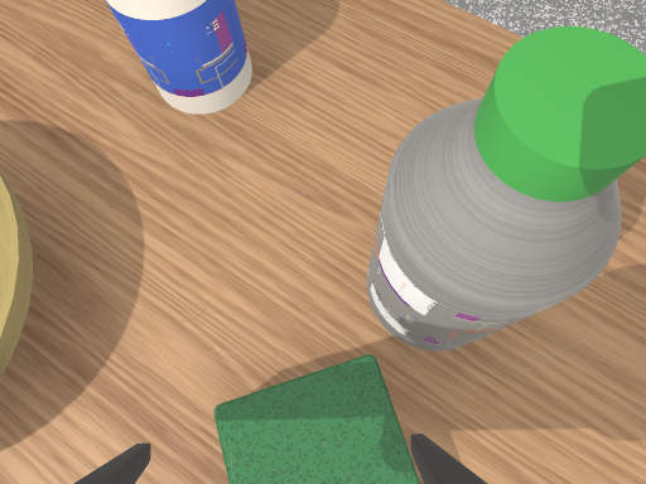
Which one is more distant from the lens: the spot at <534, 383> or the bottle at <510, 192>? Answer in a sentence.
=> Comparing the spot at <534, 383> with the bottle at <510, 192>, the object at greater depth is the spot at <534, 383>.
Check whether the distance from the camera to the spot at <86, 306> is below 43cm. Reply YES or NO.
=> YES.
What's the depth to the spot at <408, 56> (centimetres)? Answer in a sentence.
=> The camera sees the spot at <408, 56> at a depth of 25.4cm.
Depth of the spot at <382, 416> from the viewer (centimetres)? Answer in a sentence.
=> Relative to the camera, the spot at <382, 416> sits at a depth of 16.6cm.
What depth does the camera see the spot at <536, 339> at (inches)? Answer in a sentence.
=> Along the camera's viewing axis, the spot at <536, 339> is 7.9in out.
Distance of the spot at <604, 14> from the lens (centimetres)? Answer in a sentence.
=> In camera coordinates, the spot at <604, 14> has a depth of 127.5cm.
